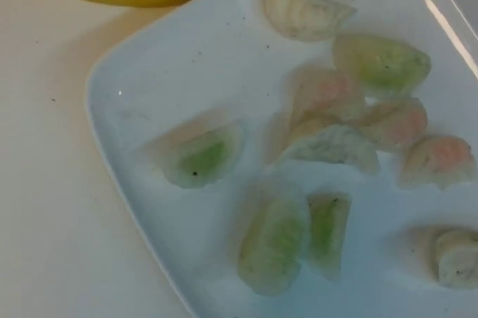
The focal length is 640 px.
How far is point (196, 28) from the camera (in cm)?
34.4
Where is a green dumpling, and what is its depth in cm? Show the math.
Position in the image: (388, 65)
Endpoints: (333, 56), (424, 78)
Size in pixels = sqrt((424 - 333)^2 + (78 - 56)^2) = 94 px
Physical size ≈ 5.2 cm
Distance = focal length * physical size / size in pixels = 640 * 5.2 / 94 = 35.4 cm
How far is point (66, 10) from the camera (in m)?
0.336
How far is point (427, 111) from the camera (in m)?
0.374
